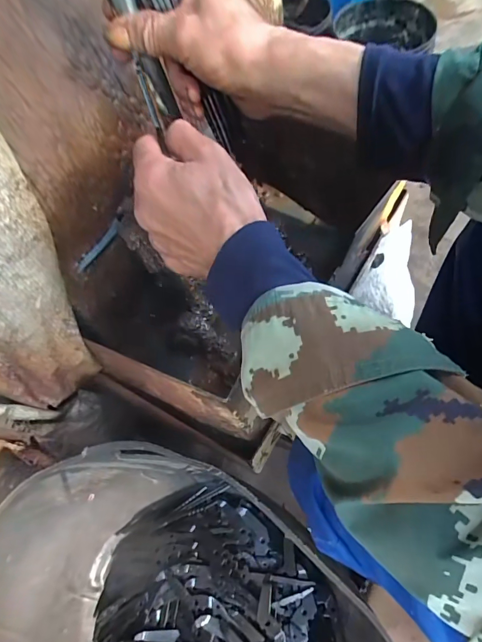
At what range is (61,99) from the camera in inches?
15.67

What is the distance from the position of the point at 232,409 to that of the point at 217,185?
0.182 metres

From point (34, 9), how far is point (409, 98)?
323 mm

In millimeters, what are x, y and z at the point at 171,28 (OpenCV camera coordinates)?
(-46, -200, 324)

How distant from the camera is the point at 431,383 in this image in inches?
7.32

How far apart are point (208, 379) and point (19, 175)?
0.294m

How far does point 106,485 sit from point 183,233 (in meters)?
0.324

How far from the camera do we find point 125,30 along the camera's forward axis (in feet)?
1.122

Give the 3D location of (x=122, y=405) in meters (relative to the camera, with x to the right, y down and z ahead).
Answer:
(-0.175, 0.137, 0.574)

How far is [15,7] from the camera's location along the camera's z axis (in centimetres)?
38.4

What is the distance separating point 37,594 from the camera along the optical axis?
1.305 ft

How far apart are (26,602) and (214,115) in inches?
21.47

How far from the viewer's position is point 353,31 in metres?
1.572

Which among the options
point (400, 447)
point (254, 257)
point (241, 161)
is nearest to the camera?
point (400, 447)

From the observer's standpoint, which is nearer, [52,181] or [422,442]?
[422,442]

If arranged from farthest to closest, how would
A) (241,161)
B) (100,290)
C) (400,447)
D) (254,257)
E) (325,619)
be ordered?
(241,161), (100,290), (325,619), (254,257), (400,447)

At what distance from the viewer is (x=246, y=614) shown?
1.232 feet

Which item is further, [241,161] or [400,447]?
[241,161]

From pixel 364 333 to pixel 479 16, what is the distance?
2.636 m

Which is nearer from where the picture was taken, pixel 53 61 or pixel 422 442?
pixel 422 442

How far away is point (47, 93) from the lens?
15.25 inches

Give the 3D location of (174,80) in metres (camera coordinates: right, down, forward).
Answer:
(-0.051, -0.190, 0.367)

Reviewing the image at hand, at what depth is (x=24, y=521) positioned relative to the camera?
15.21 inches
